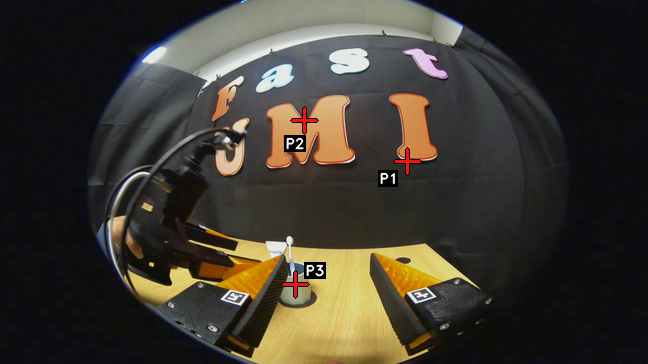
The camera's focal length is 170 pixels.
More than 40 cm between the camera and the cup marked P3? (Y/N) N.
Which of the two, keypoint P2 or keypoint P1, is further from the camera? Keypoint P2.
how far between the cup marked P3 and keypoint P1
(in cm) About 54.2 cm.
